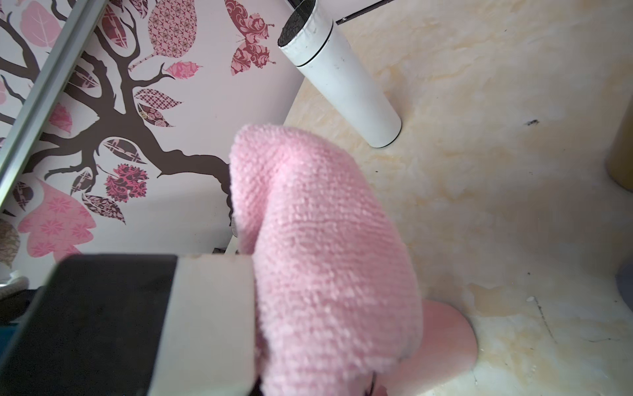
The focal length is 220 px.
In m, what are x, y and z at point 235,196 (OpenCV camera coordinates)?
(-0.022, 0.002, 0.066)

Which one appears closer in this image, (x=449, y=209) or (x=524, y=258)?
(x=524, y=258)

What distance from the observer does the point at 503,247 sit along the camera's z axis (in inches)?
9.32

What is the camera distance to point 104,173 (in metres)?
0.489

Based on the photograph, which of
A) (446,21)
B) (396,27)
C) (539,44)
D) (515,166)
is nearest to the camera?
(515,166)

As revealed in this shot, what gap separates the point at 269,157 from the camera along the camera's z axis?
6.4 cm

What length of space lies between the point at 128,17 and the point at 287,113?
1.373ft

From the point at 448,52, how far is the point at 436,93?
75mm

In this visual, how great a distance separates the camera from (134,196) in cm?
53.1

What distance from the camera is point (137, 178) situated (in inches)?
20.79

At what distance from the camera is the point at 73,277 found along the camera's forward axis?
5.1cm

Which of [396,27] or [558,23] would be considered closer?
[558,23]

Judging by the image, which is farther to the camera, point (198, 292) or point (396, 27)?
point (396, 27)

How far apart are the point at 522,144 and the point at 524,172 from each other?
33mm

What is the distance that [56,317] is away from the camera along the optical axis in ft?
0.153

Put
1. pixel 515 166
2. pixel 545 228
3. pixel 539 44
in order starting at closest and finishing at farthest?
pixel 545 228
pixel 515 166
pixel 539 44

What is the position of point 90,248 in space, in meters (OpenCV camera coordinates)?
(-0.493, 0.124, 0.501)

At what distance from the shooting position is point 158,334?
0.164ft

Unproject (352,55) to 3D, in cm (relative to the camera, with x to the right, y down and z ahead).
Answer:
(5.5, -15.7, 27.6)

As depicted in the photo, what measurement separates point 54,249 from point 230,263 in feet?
2.171

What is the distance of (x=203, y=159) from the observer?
0.606 metres

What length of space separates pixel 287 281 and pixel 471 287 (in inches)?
10.93
